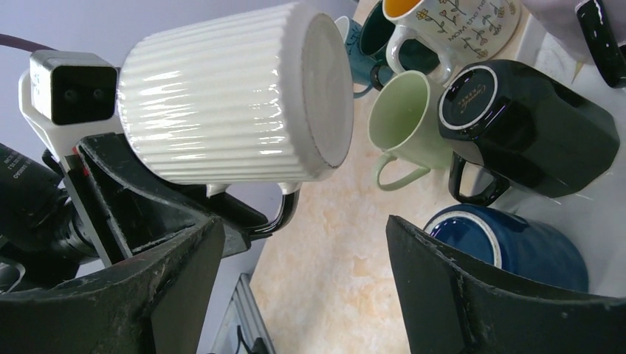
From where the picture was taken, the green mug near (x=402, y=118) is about 0.371 m away.
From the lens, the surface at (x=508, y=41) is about 0.339 m away.
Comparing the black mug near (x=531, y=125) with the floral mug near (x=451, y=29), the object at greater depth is the floral mug.
